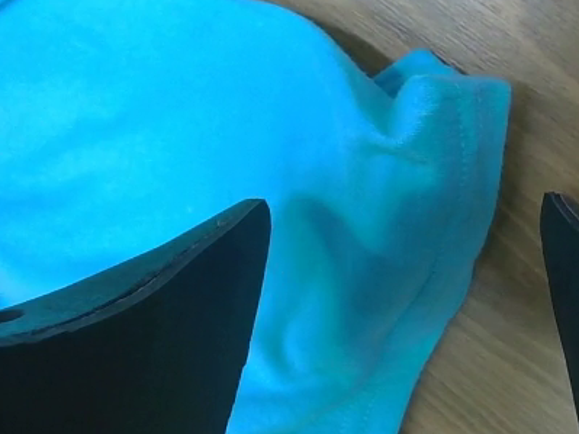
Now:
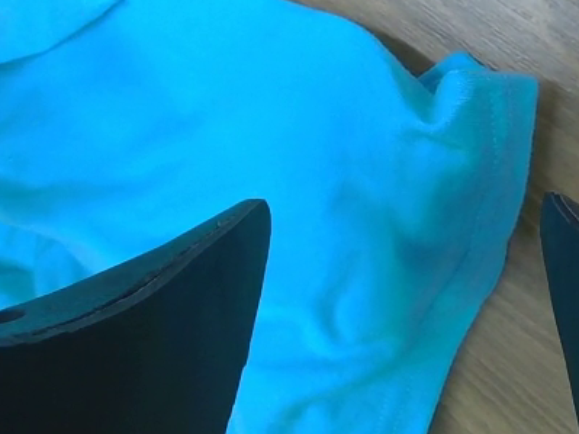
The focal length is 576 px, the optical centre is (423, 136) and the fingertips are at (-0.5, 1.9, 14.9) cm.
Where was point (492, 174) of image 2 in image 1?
[461, 191]
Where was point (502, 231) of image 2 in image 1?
[470, 248]
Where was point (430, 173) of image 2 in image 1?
[390, 188]
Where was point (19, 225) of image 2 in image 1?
out of view
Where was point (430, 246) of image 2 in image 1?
[391, 266]
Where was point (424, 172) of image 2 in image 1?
[384, 186]
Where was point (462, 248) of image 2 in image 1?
[426, 268]
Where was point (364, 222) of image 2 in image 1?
[316, 241]
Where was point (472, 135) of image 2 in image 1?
[439, 149]
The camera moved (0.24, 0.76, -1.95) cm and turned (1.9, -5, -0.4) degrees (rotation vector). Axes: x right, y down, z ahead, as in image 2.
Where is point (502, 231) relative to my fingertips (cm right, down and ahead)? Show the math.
Match in image 1: (470, 248)
Lens distortion: small
Without the rotation = (470, 248) rotated by (-1.9, 5, 0.4) degrees = (521, 270)
Disparity in y = 270 − 231 = 39 px
Pixels from centre = 270 − 136 = 134 px
Depth = (focal length × move down − pixels from centre × move ahead) / disparity = (576 × 0.76 − 134 × (-1.95)) / 39 = (437.76 − (-261.3)) / 39 = 699.06 / 39 = 17.9 cm
Right of the camera = (x − centre x) × depth / focal length = (502 − 423) × 17.9 / 576 = 2.5 cm
Down from the camera = (y − centre y) × depth / focal length = (231 − 136) × 17.9 / 576 = 3.0 cm
Offset = (right, down, depth) − fingertips = (2.5, 3.0, 17.9) − (-0.5, 1.9, 14.9) = (3.0, 1.1, 3.0) cm
If I closed now, would that point be between the fingertips? no
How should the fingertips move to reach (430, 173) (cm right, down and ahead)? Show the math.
Match in image 1: (390, 188)
Lens distortion: small
Without the rotation = (390, 188) rotated by (-1.9, 5, 0.4) degrees = (440, 207)
Disparity in y = 207 − 173 = 34 px
Pixels from centre = 207 − 136 = 71 px
Depth = (focal length × move down − pixels from centre × move ahead) / disparity = (576 × 0.76 − 71 × (-1.95)) / 34 = (437.76 − (-138.45)) / 34 = 576.21 / 34 = 16.9 cm
Right of the camera = (x − centre x) × depth / focal length = (430 − 423) × 16.9 / 576 = 0.2 cm
Down from the camera = (y − centre y) × depth / focal length = (173 − 136) × 16.9 / 576 = 1.1 cm
Offset = (right, down, depth) − fingertips = (0.2, 1.1, 16.9) − (-0.5, 1.9, 14.9) = (0.7, -0.8, 2.0) cm
If I closed now, would that point be between the fingertips? no
